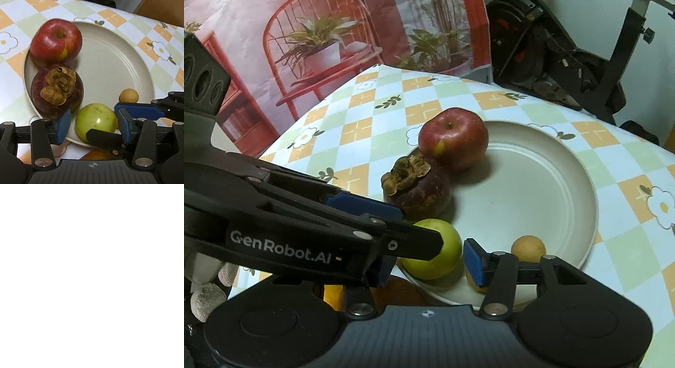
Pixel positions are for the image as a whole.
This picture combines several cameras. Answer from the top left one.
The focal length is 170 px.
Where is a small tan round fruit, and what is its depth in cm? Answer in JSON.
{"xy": [129, 95], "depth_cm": 21.5}
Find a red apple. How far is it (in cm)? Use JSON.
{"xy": [55, 42], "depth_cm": 17.3}
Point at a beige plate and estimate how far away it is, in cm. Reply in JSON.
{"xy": [115, 64], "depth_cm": 25.6}
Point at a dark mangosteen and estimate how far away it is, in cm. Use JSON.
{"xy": [57, 89], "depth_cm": 14.8}
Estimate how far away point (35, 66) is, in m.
0.20
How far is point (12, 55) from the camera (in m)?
0.20
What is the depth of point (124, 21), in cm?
34.5
